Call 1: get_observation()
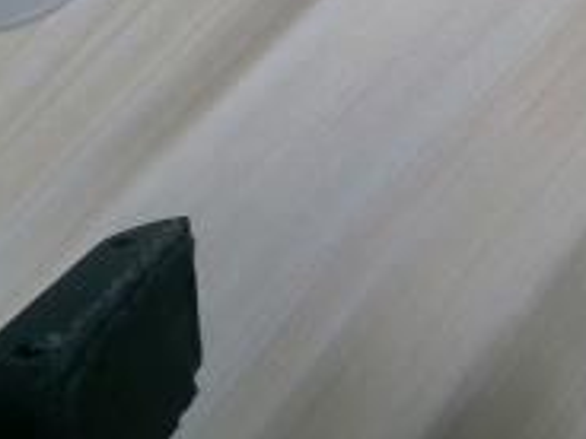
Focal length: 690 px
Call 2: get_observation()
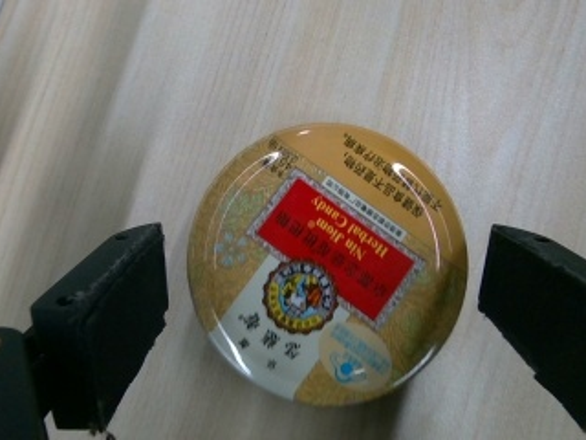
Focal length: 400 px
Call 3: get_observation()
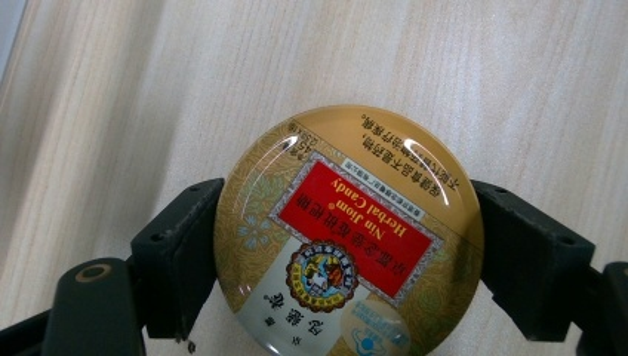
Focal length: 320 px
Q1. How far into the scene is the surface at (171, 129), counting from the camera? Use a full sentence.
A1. The camera is separated from the surface at (171, 129) by 10.8 cm.

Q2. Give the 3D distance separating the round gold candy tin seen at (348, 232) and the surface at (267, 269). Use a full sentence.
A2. From the round gold candy tin seen at (348, 232) to the surface at (267, 269) it is 2.3 cm.

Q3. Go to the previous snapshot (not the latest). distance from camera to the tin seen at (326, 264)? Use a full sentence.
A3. In camera coordinates, the tin seen at (326, 264) has a depth of 10.0 cm.

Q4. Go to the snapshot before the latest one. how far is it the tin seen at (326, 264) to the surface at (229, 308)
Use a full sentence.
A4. The real-world distance between the tin seen at (326, 264) and the surface at (229, 308) is approximately 2.6 cm.

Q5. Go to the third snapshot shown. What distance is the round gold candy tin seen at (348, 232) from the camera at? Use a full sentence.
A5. From where the picture was taken, the round gold candy tin seen at (348, 232) is about 8.4 cm away.

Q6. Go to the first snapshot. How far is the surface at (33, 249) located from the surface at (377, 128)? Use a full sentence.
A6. The Euclidean distance from the surface at (33, 249) to the surface at (377, 128) measures 7.7 cm.

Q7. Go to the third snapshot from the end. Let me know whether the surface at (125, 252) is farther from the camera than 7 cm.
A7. yes

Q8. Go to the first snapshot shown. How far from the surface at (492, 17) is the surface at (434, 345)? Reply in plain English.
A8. Straight-line distance, the surface at (434, 345) to the surface at (492, 17): 8.0 cm.

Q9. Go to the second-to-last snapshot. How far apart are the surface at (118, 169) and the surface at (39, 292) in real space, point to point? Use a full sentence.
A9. As the crow flies, the surface at (118, 169) to the surface at (39, 292) is 4.4 cm.

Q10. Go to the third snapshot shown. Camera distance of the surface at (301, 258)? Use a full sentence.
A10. From where the picture was taken, the surface at (301, 258) is about 8.4 cm away.

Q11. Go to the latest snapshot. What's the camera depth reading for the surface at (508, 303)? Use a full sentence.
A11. The surface at (508, 303) sits 7.5 cm from the camera.

